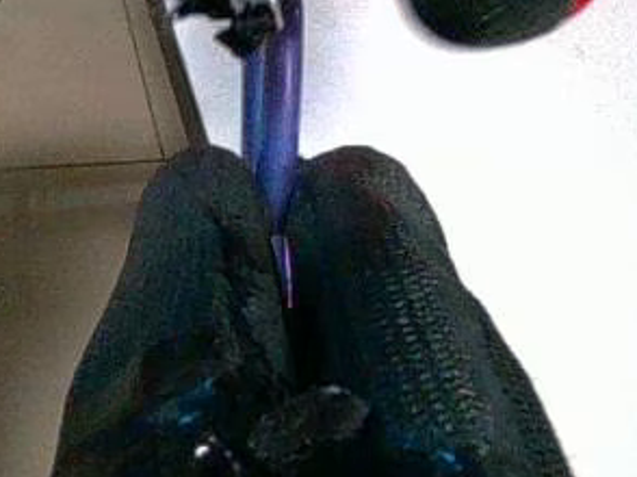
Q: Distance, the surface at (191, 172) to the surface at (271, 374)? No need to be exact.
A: 25 mm.
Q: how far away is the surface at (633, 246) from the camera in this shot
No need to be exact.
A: 374 mm.
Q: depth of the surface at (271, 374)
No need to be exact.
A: 67 mm.
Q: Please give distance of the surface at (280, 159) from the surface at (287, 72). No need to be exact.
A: 9 mm.
